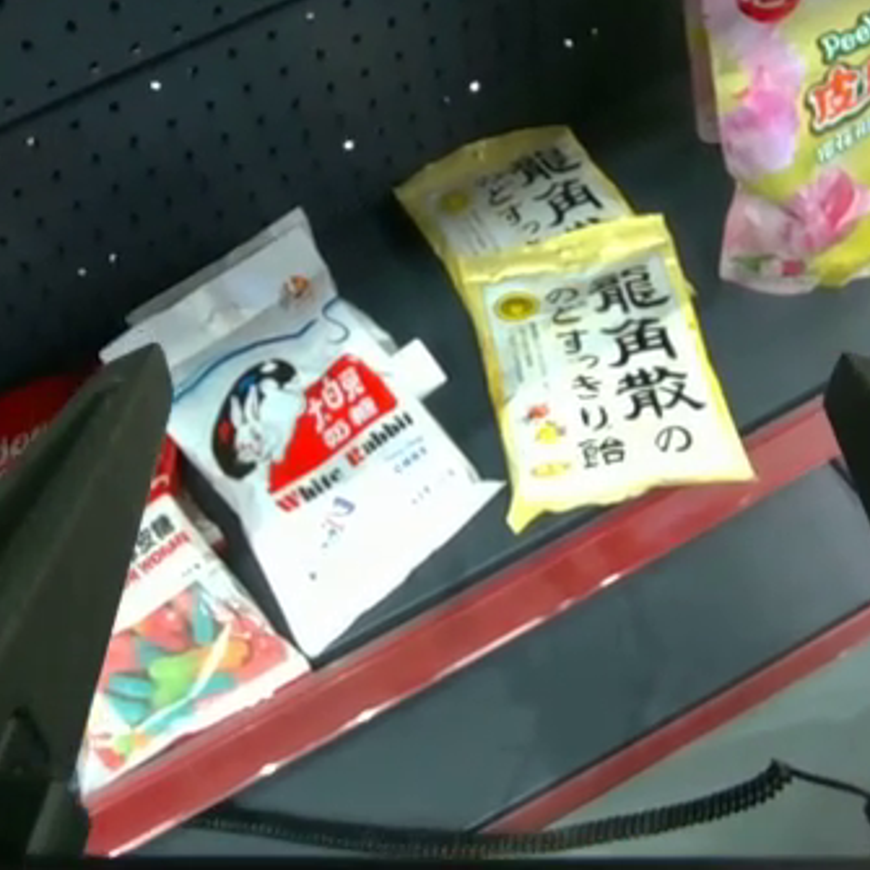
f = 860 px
The breadth of the yellow candy bag at (616, 427) is about 12 cm.
Along the camera's viewing axis, the yellow candy bag at (616, 427) is 47 cm out.
